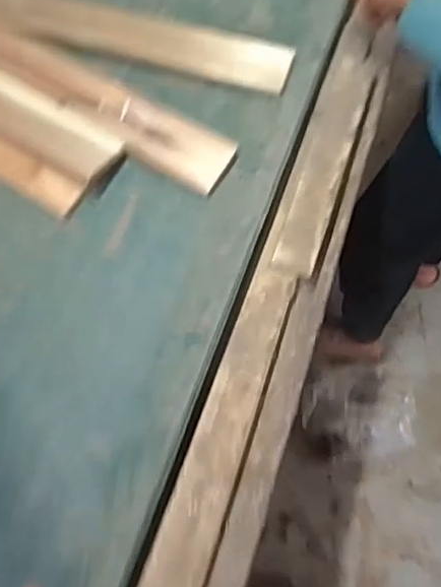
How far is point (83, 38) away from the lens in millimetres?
770

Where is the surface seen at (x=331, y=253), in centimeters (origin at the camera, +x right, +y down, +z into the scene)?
(12.6, -5.2, 68.0)

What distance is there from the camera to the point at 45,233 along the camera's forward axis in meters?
0.684

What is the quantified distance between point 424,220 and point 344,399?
578mm

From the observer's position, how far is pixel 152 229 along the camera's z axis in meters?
0.685

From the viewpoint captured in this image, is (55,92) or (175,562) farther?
(55,92)

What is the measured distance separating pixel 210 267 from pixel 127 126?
0.213 m

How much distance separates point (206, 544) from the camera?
22.89 inches

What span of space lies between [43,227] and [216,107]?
0.266 m

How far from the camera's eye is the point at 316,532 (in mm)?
1358

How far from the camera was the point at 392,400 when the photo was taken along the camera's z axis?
1.421 meters

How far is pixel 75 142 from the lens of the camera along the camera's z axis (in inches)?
27.48

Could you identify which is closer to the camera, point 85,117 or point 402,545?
point 85,117

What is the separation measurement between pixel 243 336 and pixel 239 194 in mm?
163

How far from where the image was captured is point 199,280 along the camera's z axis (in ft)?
2.138

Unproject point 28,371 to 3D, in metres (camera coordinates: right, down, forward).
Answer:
(-0.208, 0.077, 0.649)

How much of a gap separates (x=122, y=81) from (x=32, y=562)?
0.535 m

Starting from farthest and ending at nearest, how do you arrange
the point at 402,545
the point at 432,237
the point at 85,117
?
1. the point at 402,545
2. the point at 432,237
3. the point at 85,117

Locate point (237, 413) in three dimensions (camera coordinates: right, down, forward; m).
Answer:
(0.014, 0.109, 0.610)

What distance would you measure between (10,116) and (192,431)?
45.0 cm

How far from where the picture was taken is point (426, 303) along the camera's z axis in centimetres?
150.1

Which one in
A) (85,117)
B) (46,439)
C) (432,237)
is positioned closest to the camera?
(46,439)

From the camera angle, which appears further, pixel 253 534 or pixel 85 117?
pixel 85 117
